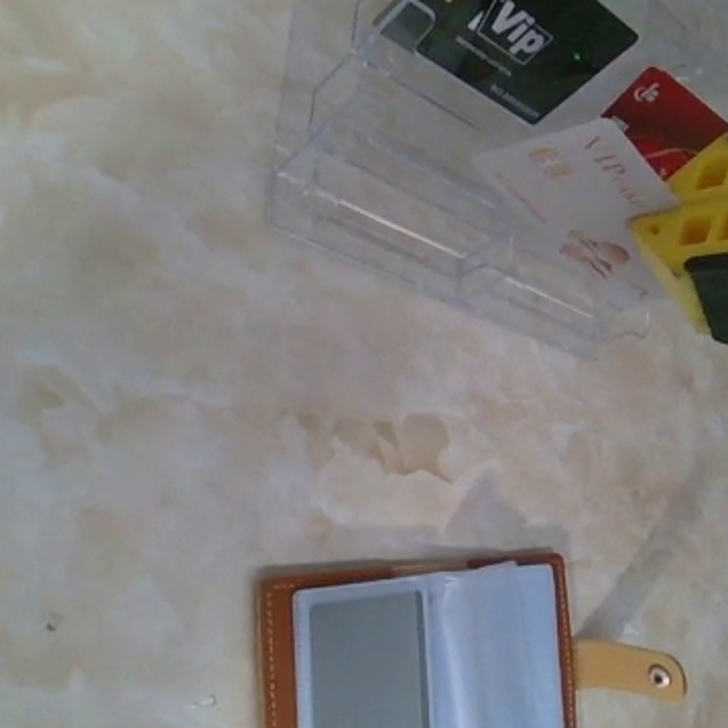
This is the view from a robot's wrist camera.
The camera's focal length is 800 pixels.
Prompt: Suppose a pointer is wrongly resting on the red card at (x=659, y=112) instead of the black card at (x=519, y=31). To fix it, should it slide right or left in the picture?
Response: Left

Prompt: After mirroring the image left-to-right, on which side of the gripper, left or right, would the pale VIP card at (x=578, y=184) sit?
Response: Left

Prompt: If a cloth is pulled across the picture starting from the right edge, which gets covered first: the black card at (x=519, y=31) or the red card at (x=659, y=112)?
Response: The red card

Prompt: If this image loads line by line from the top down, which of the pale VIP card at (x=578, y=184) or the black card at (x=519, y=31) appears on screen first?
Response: The black card

